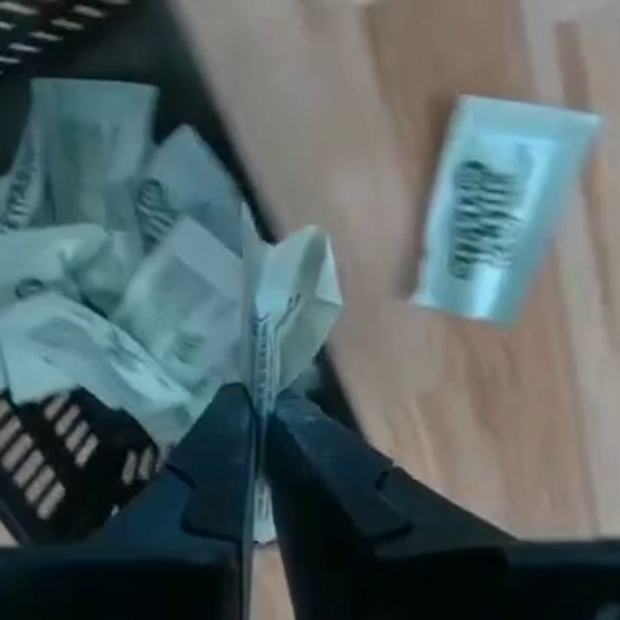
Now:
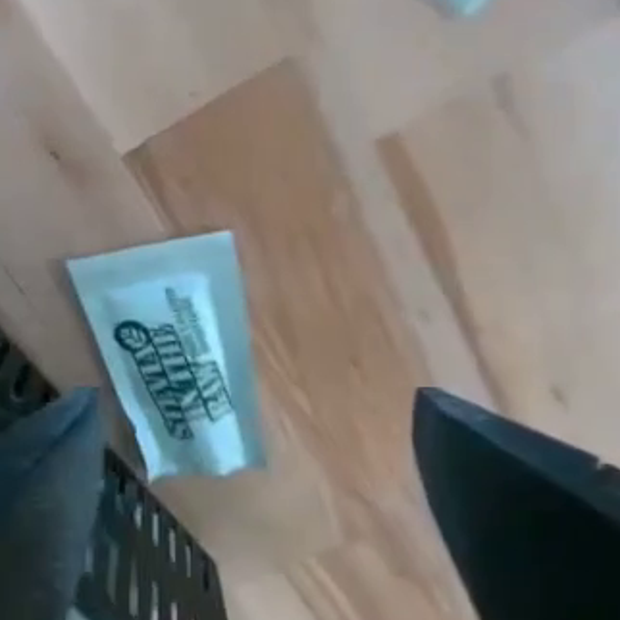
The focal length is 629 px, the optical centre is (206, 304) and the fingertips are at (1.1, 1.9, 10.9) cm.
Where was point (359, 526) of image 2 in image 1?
[457, 372]
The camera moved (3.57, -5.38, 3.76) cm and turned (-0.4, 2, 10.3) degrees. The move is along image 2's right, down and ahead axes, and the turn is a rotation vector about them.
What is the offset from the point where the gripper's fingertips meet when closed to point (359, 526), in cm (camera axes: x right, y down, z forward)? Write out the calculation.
Same point in image 1: (457, 372)
Lens distortion: small
With the camera's turn undone = (457, 372) rotated by (0.4, -2, -10.3) degrees = (439, 323)
Shift in y = 323 - 526 = -203 px
Pixels from centre = 323 - 304 = 19 px
Depth = (focal length * move down - pixels from centre * move ahead) / shift = (629 * (-5.38) - 19 * 3.76) / (-203) = (-3384.02 - 71.44) / (-203) = -3455.46 / (-203) = 17.0 cm
Right of the camera = (x - centre x) * depth / focal length = (359 - 206) * 17.0 / 629 = 4.1 cm
Down from the camera = (y - centre y) * depth / focal length = (526 - 304) * 17.0 / 629 = 6.0 cm
Offset = (right, down, depth) - fingertips = (4.1, 6.0, 17.0) - (1.1, 1.9, 10.9) = (3.0, 4.1, 6.1) cm
Would closing now pinch that exact spot? no
